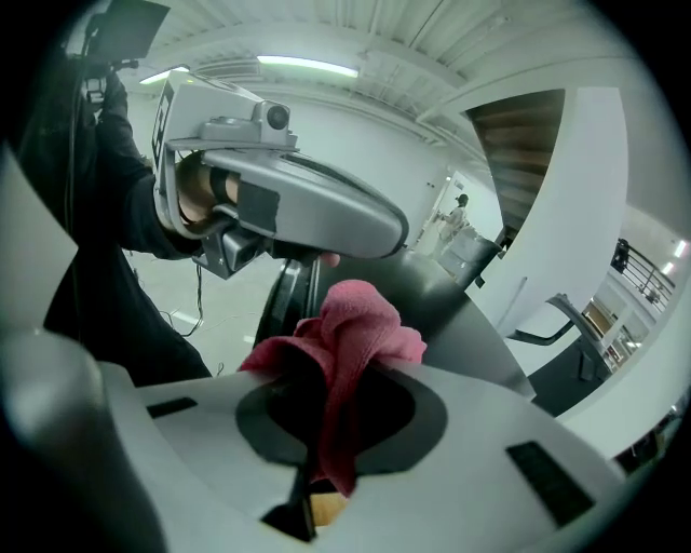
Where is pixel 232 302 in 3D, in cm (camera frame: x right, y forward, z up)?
(-125.2, 162.7, -34.4)

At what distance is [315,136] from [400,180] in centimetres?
186.1

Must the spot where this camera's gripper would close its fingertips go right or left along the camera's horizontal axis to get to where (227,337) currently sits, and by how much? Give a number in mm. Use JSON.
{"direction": "left", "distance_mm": 1141}

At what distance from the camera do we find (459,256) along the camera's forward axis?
2029 mm

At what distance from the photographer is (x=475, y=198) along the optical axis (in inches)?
118.90

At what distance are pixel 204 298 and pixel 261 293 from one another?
68.8cm

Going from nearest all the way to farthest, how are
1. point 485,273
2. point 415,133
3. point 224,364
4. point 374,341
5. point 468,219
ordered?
point 374,341 → point 224,364 → point 485,273 → point 415,133 → point 468,219

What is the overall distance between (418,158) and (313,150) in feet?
6.774

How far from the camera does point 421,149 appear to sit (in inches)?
102.42

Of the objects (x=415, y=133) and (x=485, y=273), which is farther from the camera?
(x=415, y=133)

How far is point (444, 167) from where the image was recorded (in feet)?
9.070

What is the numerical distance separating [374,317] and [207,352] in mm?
1851

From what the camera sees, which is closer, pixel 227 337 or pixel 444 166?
pixel 227 337

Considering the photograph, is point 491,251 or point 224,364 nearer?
point 224,364

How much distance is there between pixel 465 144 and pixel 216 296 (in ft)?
13.899

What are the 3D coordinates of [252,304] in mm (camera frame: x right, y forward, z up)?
(-1038, 1701, -359)

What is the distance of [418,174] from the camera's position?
2893mm

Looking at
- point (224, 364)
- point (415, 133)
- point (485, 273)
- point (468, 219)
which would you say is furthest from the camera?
point (468, 219)

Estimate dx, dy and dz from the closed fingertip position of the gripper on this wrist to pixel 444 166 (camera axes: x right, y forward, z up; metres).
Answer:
(2.132, 2.647, 2.279)

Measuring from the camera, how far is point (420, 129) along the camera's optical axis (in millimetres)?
2080

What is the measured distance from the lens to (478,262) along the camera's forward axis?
186.0 centimetres

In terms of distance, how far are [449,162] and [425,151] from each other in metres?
0.598

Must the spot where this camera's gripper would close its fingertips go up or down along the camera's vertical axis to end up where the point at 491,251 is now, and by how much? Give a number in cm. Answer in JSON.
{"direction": "up", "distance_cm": 34.2}

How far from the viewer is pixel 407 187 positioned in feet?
10.023

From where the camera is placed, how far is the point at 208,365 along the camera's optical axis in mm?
1123

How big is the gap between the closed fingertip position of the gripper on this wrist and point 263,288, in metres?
2.048

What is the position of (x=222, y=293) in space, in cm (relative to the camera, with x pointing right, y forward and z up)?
(-141.7, 166.2, -24.4)
